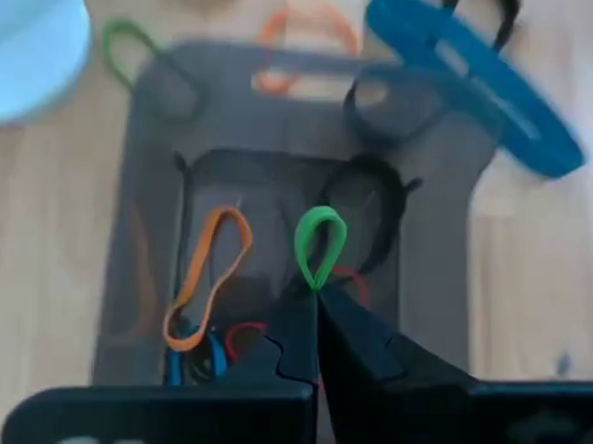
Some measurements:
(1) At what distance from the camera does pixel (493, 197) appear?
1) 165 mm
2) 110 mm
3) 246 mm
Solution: 3
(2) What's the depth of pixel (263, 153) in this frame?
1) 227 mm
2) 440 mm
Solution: 1
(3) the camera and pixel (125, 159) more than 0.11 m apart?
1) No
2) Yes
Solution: 2
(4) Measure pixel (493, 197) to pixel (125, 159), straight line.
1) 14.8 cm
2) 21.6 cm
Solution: 2
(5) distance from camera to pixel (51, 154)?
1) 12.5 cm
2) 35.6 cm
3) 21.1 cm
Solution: 3
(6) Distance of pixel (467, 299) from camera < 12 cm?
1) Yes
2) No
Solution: 2
